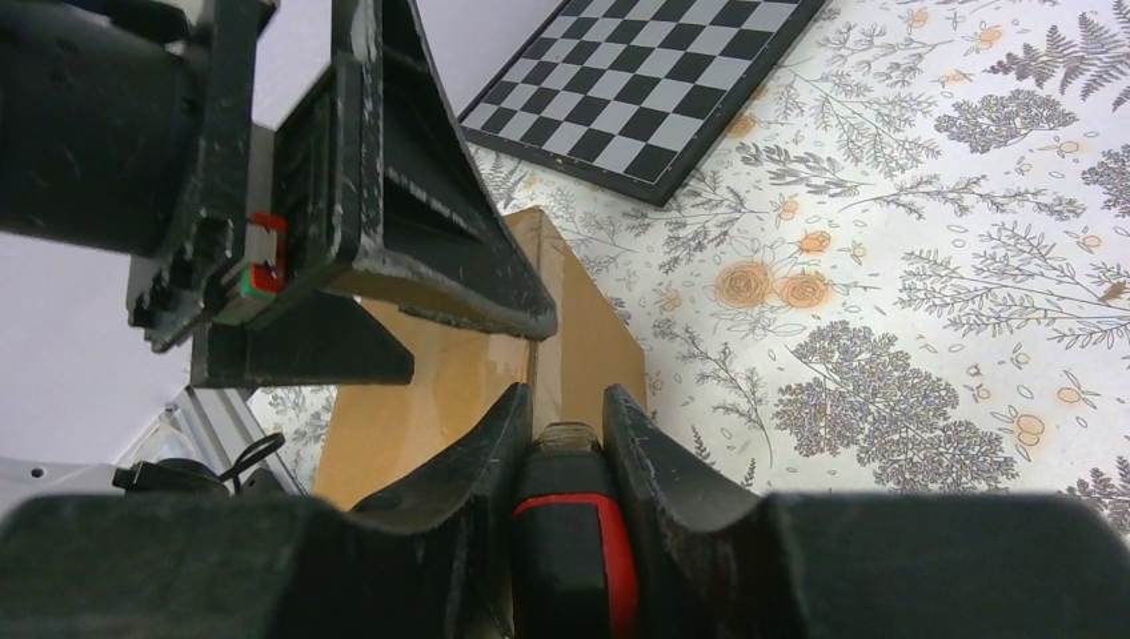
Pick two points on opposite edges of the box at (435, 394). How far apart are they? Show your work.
True size ~ 16.4 cm
Edge pixels: (320, 463), (602, 294)
Size in the image = sqrt((602 - 320)**2 + (463 - 294)**2) = 329 px
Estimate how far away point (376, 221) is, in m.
0.12
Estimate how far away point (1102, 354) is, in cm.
29.3
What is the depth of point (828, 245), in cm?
39.2
